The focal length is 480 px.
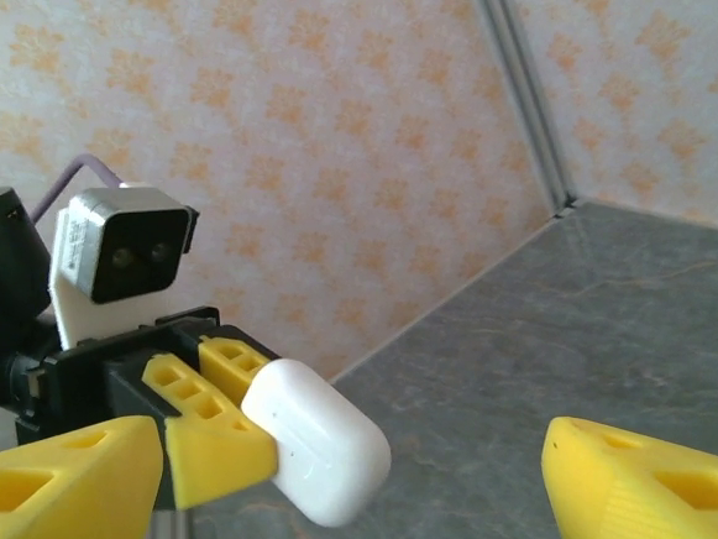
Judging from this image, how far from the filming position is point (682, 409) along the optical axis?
1.363 feet

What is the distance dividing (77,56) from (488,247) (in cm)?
63.5

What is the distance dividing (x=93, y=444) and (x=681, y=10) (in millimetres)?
620

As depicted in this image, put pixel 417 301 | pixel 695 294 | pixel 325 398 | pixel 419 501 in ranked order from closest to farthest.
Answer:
pixel 325 398
pixel 419 501
pixel 695 294
pixel 417 301

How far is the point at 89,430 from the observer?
0.08 m

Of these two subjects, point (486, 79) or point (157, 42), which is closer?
point (157, 42)

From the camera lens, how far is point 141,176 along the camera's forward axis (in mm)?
590

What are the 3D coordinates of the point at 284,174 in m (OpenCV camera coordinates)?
(-0.101, -0.129, 0.653)

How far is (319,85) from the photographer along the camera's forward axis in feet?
2.08

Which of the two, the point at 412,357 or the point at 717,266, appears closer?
the point at 717,266

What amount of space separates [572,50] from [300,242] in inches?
17.59

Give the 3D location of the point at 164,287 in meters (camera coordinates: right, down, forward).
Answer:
(-0.087, 0.008, 0.214)

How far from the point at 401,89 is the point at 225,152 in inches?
10.24

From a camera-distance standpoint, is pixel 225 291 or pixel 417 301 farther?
pixel 417 301

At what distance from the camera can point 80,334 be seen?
206 mm

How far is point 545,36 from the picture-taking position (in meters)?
0.66

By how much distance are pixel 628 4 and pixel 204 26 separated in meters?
0.48

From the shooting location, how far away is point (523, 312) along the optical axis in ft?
2.00

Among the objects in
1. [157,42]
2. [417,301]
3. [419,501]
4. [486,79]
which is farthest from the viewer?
[417,301]

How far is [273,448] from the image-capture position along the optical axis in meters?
0.17

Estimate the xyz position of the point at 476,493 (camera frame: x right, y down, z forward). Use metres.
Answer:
(0.107, 0.204, 0.444)

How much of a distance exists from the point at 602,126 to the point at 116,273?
2.209ft

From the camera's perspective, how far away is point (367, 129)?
67.5 centimetres
